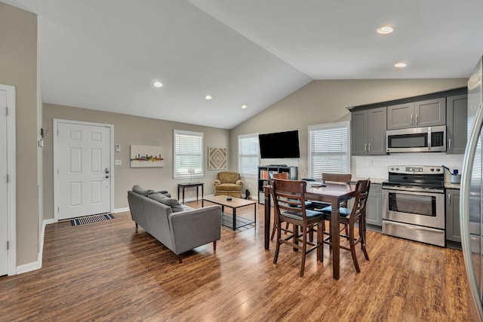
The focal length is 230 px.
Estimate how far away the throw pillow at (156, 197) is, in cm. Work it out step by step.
Edges: (148, 195), (164, 202)
Physical span ≈ 25.1 cm
Apparent span = √((164 − 148)² + (202 − 195)²) = 17 px
Depth = focal length × physical span / apparent span = 230 × 25.1 / 17 = 339.6 cm
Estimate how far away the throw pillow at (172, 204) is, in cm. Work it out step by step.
Edges: (164, 197), (182, 211)
Physical span ≈ 29.5 cm
Apparent span = √((182 − 164)² + (211 − 197)²) = 23 px
Depth = focal length × physical span / apparent span = 230 × 29.5 / 23 = 295.0 cm
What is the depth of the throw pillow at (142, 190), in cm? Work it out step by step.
Edges: (133, 186), (152, 193)
Physical span ≈ 32.7 cm
Apparent span = √((152 − 133)² + (193 − 186)²) = 20 px
Depth = focal length × physical span / apparent span = 230 × 32.7 / 20 = 376.1 cm
